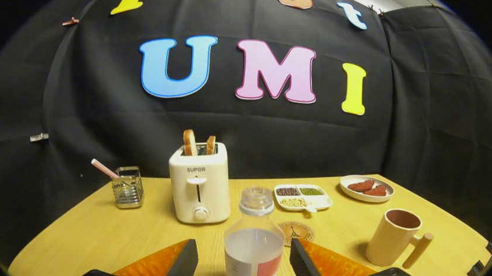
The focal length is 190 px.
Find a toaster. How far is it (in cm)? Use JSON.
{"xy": [199, 183], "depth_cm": 33.2}
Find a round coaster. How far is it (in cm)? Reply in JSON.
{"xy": [296, 230], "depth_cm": 36.5}
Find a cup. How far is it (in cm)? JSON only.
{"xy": [398, 227], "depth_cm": 20.9}
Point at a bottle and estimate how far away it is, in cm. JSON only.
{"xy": [255, 237], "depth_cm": 14.3}
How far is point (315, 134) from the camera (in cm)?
79.0
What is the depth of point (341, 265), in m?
0.093
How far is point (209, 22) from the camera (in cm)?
56.8
